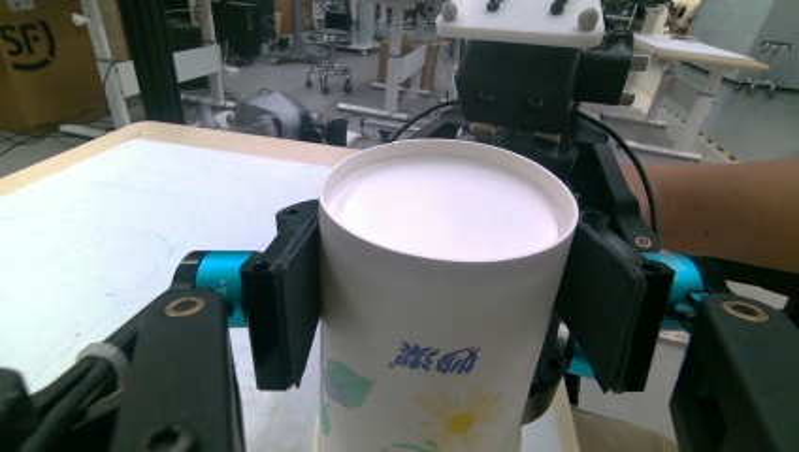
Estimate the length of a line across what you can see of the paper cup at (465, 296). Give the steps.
True size ≈ 4.9 cm
Edge pixels: (322, 295), (554, 297)
Apparent size = √((554 - 322)² + (297 - 295)²) = 232 px
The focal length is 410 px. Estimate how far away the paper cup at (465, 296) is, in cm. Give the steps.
Depth = focal length × true size / apparent size = 410 × 4.9 / 232 = 8.7 cm
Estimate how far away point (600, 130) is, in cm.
16.8
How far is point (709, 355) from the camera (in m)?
0.062
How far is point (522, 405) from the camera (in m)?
0.100
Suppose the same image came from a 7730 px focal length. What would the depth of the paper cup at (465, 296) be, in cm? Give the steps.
Depth = focal length × true size / apparent size = 7730 × 4.9 / 232 = 163.3 cm
